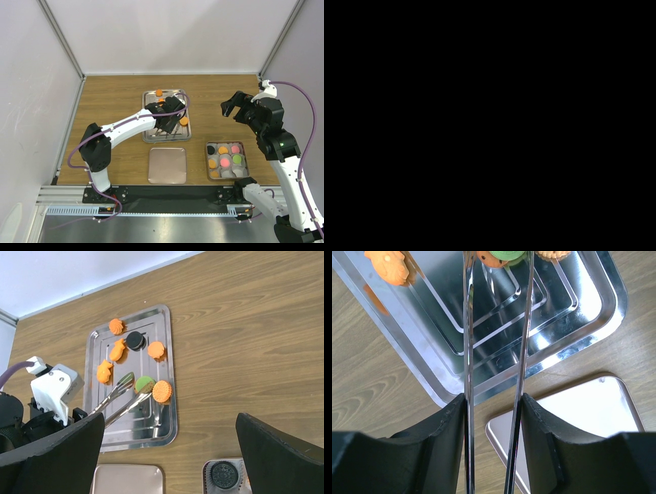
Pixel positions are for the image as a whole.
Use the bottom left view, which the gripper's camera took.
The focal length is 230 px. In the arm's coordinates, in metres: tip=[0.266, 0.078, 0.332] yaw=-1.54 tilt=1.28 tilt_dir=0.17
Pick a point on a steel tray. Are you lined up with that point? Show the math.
Steel tray: pixel (136, 429)
Spot straight below the gripper: (243, 461)
Offset right in the picture ≈ -0.225 m
Offset up in the picture ≈ 0.078 m
Picture right, in the arm's axes = (cos(yaw), sin(yaw)) = (cos(-1.54), sin(-1.54)) = (0.031, -1.000)
Picture up, in the arm's axes = (-sin(yaw), cos(yaw)) = (1.000, 0.031)
Move = offset right × picture right + offset up × picture up = -0.225 × (0.031, -1.000) + 0.078 × (1.000, 0.031) = (0.071, 0.227) m
Goal = tip + move = (0.266, 0.078) + (0.071, 0.227) = (0.337, 0.305) m
Distance to move = √(0.071² + 0.227²) = 0.238 m
Lined up (within 0.02 m)? 0.238 ≥ 0.02, so no
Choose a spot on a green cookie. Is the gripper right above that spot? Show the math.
Green cookie: pixel (145, 382)
Spot straight below the gripper: (243, 461)
Offset right in the picture ≈ -0.196 m
Offset up in the picture ≈ 0.181 m
Picture right, in the arm's axes = (cos(yaw), sin(yaw)) = (cos(-1.54), sin(-1.54)) = (0.031, -1.000)
Picture up, in the arm's axes = (-sin(yaw), cos(yaw)) = (1.000, 0.031)
Move = offset right × picture right + offset up × picture up = -0.196 × (0.031, -1.000) + 0.181 × (1.000, 0.031) = (0.175, 0.202) m
Goal = tip + move = (0.266, 0.078) + (0.175, 0.202) = (0.441, 0.280) m
Distance to move = √(0.175² + 0.202²) = 0.267 m
Lined up (within 0.02 m)? 0.267 ≥ 0.02, so no
